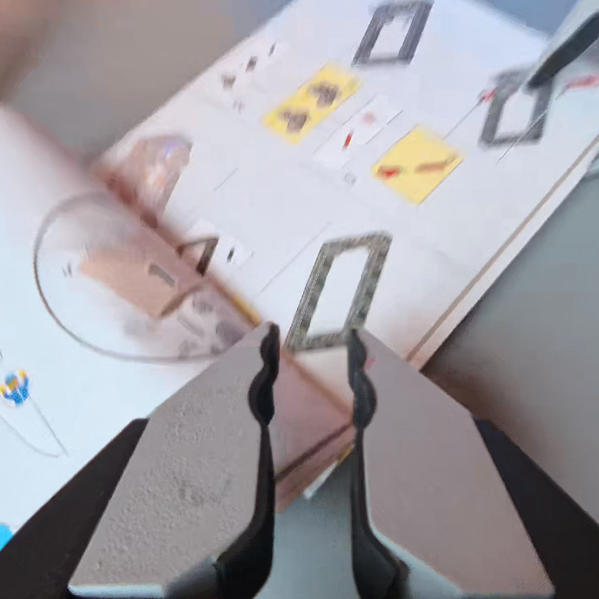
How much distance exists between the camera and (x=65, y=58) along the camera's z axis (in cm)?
29.9

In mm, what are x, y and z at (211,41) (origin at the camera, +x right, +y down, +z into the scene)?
(-49, -144, 298)

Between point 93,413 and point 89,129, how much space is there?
0.588ft

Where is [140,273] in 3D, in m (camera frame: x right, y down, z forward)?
(-0.057, -0.007, 0.173)

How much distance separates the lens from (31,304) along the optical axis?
0.551ft

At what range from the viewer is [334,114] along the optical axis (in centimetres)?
26.2

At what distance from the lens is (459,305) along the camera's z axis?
206 millimetres

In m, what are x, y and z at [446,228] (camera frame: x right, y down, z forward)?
(0.071, -0.030, 0.224)

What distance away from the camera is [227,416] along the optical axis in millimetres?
92

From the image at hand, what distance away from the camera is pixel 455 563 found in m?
0.061

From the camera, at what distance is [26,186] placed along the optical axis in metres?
0.185

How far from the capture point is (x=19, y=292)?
17.0cm

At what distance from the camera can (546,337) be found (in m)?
0.201
